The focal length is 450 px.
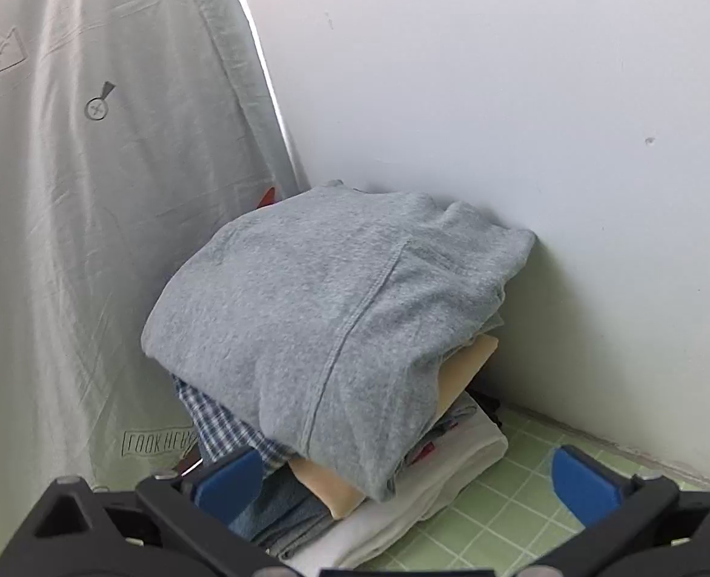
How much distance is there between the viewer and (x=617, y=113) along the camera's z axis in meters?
0.23

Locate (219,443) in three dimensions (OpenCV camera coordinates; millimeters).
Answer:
(-105, 114, 318)

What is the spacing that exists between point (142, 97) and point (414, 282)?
0.39 m

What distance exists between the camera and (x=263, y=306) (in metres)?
0.32

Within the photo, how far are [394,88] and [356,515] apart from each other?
14.74 inches

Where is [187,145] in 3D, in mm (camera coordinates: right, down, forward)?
(-200, -171, 491)

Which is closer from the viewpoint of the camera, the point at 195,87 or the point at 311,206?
the point at 311,206

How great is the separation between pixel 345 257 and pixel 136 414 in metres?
0.37

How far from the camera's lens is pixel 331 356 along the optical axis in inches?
10.70

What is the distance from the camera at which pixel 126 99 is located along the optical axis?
436 millimetres

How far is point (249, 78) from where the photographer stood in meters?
0.50

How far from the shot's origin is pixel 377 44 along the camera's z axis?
35.9cm

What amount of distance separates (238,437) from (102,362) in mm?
265

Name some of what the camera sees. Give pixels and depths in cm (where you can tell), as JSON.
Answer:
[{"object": "grey sweatshirt", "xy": [335, 311], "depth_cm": 28.8}, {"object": "tan garment", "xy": [462, 365]}, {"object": "green gridded mat", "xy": [511, 511], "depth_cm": 36.0}, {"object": "white garment", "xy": [432, 480], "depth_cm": 36.0}, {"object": "blue-and-white checked shirt", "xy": [226, 433], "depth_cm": 31.8}, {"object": "white wall", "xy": [613, 129], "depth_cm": 24.0}]

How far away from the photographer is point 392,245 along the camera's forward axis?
310 millimetres

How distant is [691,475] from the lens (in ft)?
0.99

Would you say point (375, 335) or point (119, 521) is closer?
point (119, 521)

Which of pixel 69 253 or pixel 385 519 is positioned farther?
pixel 69 253
